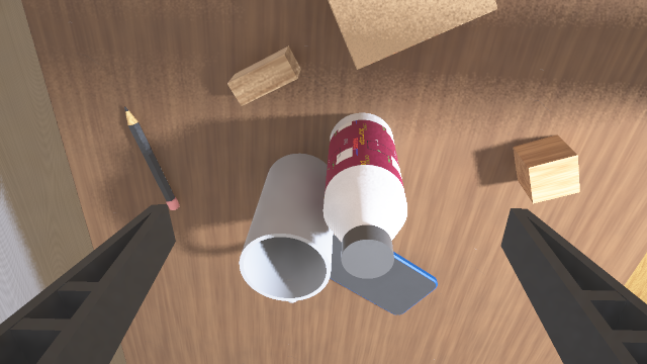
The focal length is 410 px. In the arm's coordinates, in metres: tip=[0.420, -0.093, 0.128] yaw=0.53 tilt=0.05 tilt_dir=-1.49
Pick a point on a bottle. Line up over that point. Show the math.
Bottle: pixel (364, 194)
Going straight down, the gripper lands at: (345, 31)
Error right in the picture ≈ 0.014 m
Error up in the picture ≈ -0.085 m
Picture right, in the arm's axes = (cos(yaw), sin(yaw)) = (cos(0.53), sin(0.53)) = (0.863, 0.506)
Picture up, in the arm's axes = (-sin(yaw), cos(yaw)) = (-0.506, 0.863)
Move = error right * picture right + error up * picture up = 0.014 * (0.863, 0.506) + (-0.085) * (-0.506, 0.863) = (0.055, -0.066) m
New position = tip + move = (0.420, -0.093) + (0.055, -0.066) = (0.475, -0.159) m
Distance to move = sqrt(0.055^2 + (-0.066)^2) = 0.086 m
Already lined up (within 0.02 m)? 0.086 >= 0.02, so no
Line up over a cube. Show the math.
Cube: pixel (547, 169)
Going straight down, the gripper lands at: (345, 31)
Error right in the picture ≈ 0.161 m
Error up in the picture ≈ -0.109 m
Picture right, in the arm's axes = (cos(yaw), sin(yaw)) = (cos(0.53), sin(0.53)) = (0.863, 0.506)
Picture up, in the arm's axes = (-sin(yaw), cos(yaw)) = (-0.506, 0.863)
Move = error right * picture right + error up * picture up = 0.161 * (0.863, 0.506) + (-0.109) * (-0.506, 0.863) = (0.194, -0.013) m
New position = tip + move = (0.420, -0.093) + (0.194, -0.013) = (0.614, -0.106) m
Distance to move = sqrt(0.194^2 + (-0.013)^2) = 0.194 m
Already lined up (within 0.02 m)? 0.194 >= 0.02, so no
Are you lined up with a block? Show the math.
Block: pixel (265, 76)
Going straight down, the gripper lands at: (345, 31)
Error right in the picture ≈ -0.060 m
Error up in the picture ≈ -0.040 m
Picture right, in the arm's axes = (cos(yaw), sin(yaw)) = (cos(0.53), sin(0.53)) = (0.863, 0.506)
Picture up, in the arm's axes = (-sin(yaw), cos(yaw)) = (-0.506, 0.863)
Move = error right * picture right + error up * picture up = -0.060 * (0.863, 0.506) + (-0.040) * (-0.506, 0.863) = (-0.032, -0.065) m
New position = tip + move = (0.420, -0.093) + (-0.032, -0.065) = (0.388, -0.158) m
Distance to move = sqrt((-0.032)^2 + (-0.065)^2) = 0.072 m
Lined up (within 0.02 m)? 0.072 >= 0.02, so no
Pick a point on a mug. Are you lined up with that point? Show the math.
Mug: pixel (294, 218)
Going straight down, the gripper lands at: (345, 31)
Error right in the picture ≈ -0.033 m
Error up in the picture ≈ -0.120 m
Picture right, in the arm's axes = (cos(yaw), sin(yaw)) = (cos(0.53), sin(0.53)) = (0.863, 0.506)
Picture up, in the arm's axes = (-sin(yaw), cos(yaw)) = (-0.506, 0.863)
Move = error right * picture right + error up * picture up = -0.033 * (0.863, 0.506) + (-0.120) * (-0.506, 0.863) = (0.032, -0.120) m
New position = tip + move = (0.420, -0.093) + (0.032, -0.120) = (0.452, -0.213) m
Distance to move = sqrt(0.032^2 + (-0.120)^2) = 0.124 m
Lined up (within 0.02 m)? 0.124 >= 0.02, so no
